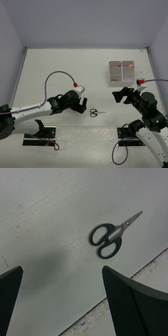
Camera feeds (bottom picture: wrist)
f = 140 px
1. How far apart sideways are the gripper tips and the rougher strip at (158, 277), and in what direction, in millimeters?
It comes to 188 millimeters to the right.
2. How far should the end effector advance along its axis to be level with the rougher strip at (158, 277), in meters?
I'd say 0.061 meters.
